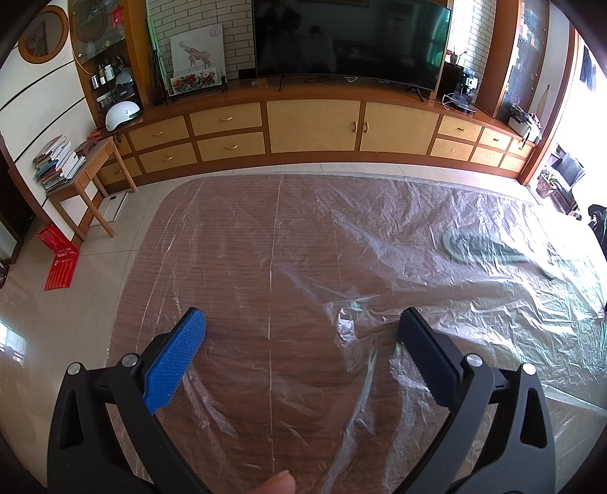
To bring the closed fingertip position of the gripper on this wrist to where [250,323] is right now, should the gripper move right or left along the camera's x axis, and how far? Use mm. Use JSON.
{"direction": "left", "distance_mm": 25}

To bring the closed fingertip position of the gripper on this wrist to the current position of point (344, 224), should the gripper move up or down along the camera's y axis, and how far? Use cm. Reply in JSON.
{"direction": "up", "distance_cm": 5.0}

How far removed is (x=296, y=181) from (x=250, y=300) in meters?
0.099

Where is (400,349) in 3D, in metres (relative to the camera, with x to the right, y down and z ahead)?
(0.050, 0.050, 0.102)

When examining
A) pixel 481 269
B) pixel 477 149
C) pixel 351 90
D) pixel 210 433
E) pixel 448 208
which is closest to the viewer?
pixel 210 433

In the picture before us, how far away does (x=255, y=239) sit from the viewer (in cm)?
14.1

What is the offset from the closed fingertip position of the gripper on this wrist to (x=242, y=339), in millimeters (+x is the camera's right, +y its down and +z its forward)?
(-28, 9, -25)

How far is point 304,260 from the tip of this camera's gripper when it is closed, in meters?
0.029

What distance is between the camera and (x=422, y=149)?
1.425 metres

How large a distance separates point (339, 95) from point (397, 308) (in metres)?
1.362

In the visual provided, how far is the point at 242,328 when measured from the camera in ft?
0.358

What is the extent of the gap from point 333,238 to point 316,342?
0.063 m

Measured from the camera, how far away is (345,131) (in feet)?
4.297

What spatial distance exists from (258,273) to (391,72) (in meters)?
1.649

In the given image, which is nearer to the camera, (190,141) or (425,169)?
(190,141)

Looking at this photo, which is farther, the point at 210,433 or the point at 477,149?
the point at 477,149

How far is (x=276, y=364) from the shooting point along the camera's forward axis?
99mm

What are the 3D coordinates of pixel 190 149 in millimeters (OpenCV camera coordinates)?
(-711, -636, 1284)

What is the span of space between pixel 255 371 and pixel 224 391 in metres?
0.018

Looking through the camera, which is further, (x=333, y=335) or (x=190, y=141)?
(x=190, y=141)

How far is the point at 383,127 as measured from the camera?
4.224 feet

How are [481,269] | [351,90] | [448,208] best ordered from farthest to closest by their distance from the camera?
[351,90]
[448,208]
[481,269]

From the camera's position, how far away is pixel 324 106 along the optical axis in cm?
116.6

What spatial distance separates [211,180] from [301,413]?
0.175 meters

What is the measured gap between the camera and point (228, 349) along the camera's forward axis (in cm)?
10.3

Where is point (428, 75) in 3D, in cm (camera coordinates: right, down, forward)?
(87.2, -118.8, 108.4)

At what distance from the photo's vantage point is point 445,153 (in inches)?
56.86
